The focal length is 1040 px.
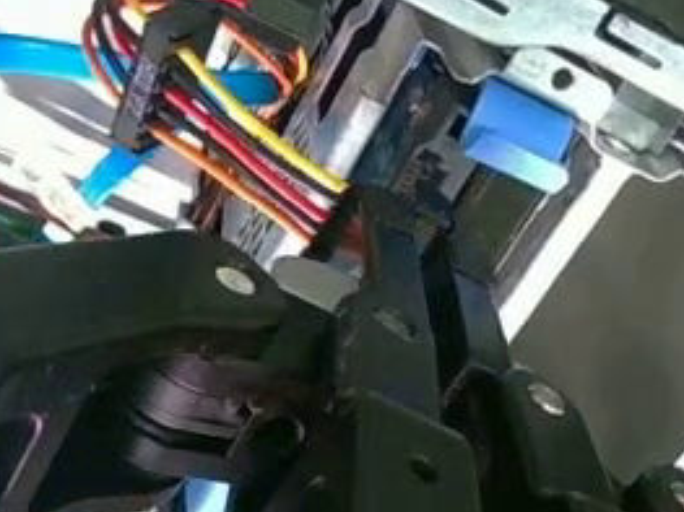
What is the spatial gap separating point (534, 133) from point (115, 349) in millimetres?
87

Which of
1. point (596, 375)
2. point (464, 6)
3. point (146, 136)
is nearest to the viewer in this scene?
point (464, 6)

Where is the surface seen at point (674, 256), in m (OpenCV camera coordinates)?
(0.077, 0.000, 0.241)

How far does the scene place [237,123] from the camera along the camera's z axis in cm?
15.6

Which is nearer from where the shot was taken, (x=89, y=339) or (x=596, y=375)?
(x=89, y=339)

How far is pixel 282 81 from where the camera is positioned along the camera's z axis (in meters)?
0.217

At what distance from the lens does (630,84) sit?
0.159 meters

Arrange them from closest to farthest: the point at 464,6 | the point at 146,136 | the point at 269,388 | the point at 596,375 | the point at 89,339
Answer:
the point at 89,339, the point at 269,388, the point at 464,6, the point at 146,136, the point at 596,375

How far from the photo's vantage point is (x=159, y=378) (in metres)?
0.106

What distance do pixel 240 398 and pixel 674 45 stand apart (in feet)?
0.256

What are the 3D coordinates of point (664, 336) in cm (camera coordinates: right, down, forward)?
(7.2, 1.8, 23.0)

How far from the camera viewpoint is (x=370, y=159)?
0.558ft

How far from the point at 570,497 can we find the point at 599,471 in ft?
0.052

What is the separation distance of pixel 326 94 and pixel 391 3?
2.2cm

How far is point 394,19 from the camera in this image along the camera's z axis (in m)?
0.180

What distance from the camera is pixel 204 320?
0.103m

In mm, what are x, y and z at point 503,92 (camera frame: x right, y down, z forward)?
(24, -25, 159)

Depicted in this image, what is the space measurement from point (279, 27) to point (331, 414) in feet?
0.197

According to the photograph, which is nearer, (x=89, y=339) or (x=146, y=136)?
(x=89, y=339)

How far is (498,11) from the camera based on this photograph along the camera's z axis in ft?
0.455

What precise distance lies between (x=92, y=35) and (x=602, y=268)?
0.154 meters

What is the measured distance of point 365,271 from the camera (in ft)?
0.429
